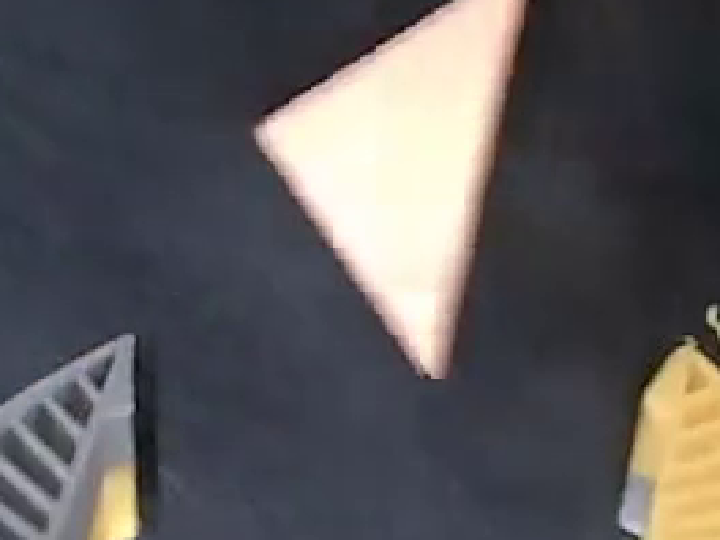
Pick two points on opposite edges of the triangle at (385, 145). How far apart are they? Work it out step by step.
Real size ≈ 2.6 cm
Endpoints: (265, 119), (489, 168)
Apparent size = √((489 − 265)² + (168 − 119)²) = 229 px
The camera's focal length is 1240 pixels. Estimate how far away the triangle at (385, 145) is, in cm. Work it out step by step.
Depth = focal length × real size / apparent size = 1240 × 2.6 / 229 = 14.1 cm
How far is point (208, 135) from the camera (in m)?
0.147
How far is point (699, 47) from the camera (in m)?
0.131
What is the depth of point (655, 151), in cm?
13.5
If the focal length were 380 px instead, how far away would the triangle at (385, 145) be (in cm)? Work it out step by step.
Depth = focal length × real size / apparent size = 380 × 2.6 / 229 = 4.3 cm
